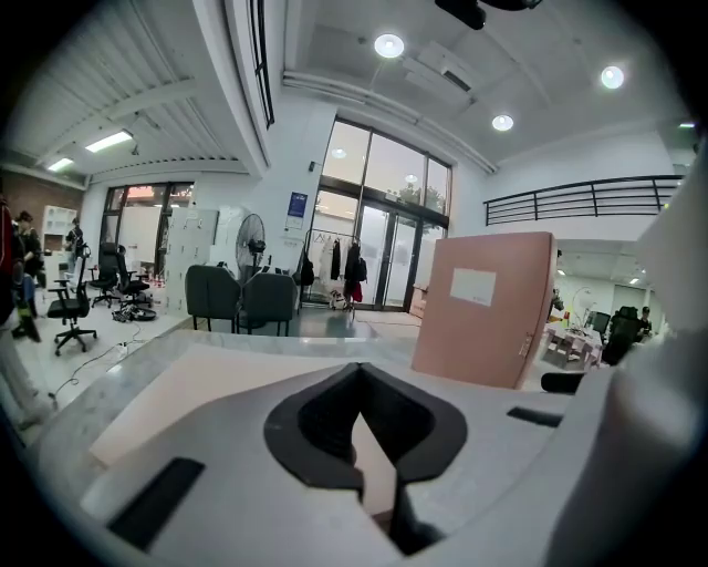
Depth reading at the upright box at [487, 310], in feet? 0.8
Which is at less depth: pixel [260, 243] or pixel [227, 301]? pixel [227, 301]
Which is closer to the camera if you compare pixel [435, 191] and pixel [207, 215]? pixel [207, 215]
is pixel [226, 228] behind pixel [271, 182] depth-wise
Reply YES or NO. NO
